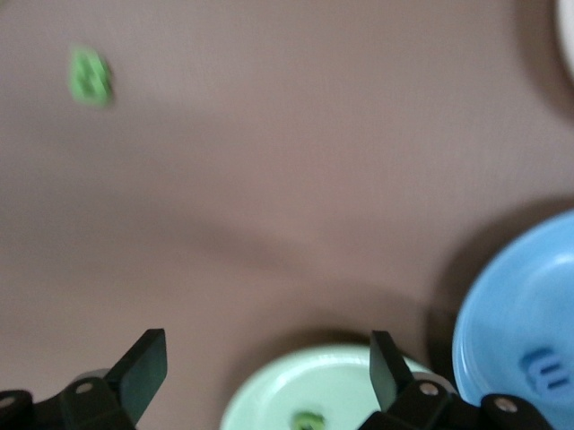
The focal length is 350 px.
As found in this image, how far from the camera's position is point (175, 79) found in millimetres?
245

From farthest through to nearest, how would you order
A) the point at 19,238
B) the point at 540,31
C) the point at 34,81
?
1. the point at 19,238
2. the point at 34,81
3. the point at 540,31

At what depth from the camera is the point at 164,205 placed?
265mm

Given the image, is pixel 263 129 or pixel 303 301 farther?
pixel 303 301

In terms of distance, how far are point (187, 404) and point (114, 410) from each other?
0.25 metres

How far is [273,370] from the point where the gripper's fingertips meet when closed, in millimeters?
108

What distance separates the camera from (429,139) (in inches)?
9.41

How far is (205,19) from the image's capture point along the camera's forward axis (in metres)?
0.23

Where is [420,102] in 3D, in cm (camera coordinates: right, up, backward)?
(8.8, 7.9, -23.4)

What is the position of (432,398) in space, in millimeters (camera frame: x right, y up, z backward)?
(41, -52, -100)

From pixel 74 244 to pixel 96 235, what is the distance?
0.02 m

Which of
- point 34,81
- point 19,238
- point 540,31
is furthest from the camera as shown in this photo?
point 19,238

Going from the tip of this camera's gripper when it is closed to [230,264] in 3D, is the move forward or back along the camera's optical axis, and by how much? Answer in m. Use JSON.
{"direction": "forward", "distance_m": 0.107}

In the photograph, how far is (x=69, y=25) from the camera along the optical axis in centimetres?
24.3

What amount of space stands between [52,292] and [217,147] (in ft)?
0.62

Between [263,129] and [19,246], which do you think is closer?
[263,129]

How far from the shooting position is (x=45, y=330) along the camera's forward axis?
298mm

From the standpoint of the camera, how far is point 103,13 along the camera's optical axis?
0.24 m

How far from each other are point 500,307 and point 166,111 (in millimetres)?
282

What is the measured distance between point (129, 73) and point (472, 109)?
0.786 ft

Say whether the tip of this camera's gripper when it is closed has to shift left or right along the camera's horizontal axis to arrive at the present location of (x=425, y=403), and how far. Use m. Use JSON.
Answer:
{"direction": "right", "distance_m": 0.049}

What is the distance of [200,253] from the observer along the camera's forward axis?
0.27 m

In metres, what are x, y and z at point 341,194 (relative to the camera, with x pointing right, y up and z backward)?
(0.037, 0.017, -0.252)

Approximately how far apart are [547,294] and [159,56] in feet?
1.07

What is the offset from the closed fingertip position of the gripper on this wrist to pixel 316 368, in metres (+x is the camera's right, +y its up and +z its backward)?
(0.031, -0.055, -0.107)

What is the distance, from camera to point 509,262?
23.4cm
